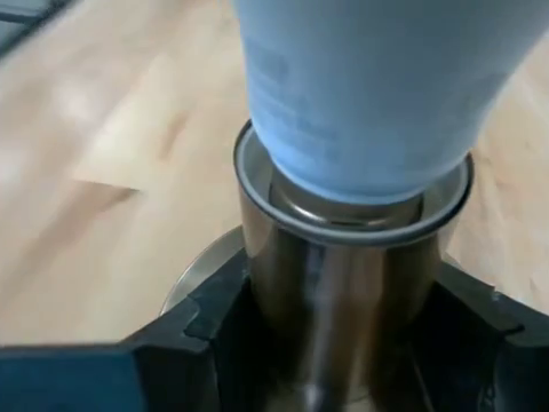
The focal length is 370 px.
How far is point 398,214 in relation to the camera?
0.06 meters

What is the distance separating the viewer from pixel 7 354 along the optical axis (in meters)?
0.04

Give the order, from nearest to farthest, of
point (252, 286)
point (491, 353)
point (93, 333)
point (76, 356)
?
point (76, 356) < point (491, 353) < point (252, 286) < point (93, 333)

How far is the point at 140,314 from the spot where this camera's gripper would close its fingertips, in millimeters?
69

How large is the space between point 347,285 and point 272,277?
0.01 meters

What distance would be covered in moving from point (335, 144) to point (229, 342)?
1.62 inches

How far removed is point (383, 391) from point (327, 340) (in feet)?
0.10

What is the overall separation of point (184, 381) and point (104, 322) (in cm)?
9.4

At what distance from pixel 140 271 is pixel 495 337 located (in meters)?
0.12

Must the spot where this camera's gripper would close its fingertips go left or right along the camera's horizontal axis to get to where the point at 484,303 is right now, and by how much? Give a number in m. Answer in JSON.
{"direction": "right", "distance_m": 0.023}

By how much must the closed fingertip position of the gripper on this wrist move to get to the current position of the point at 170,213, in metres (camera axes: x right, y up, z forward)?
(-0.060, 0.016, 0.049)

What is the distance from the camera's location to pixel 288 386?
89 mm

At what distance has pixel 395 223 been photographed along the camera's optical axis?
2.34 inches

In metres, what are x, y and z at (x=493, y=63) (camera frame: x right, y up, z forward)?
(0.028, 0.018, 0.045)

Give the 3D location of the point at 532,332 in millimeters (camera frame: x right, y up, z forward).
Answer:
(42, -21, 58)

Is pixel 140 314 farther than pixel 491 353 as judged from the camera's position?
Yes

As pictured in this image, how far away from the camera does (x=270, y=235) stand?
0.06 meters

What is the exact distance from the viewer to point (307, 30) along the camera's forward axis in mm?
43

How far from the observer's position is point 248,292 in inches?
3.22

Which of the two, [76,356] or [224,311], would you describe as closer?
[76,356]

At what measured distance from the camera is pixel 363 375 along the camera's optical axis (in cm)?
8.1

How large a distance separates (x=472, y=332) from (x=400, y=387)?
0.107 feet

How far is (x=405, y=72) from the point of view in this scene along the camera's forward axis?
0.145ft

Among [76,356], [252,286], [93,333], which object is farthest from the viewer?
[93,333]

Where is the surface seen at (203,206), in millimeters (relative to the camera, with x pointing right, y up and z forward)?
(-30, 0, 159)

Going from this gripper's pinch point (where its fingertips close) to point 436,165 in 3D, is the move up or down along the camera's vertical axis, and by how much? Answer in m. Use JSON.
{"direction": "up", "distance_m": 0.025}
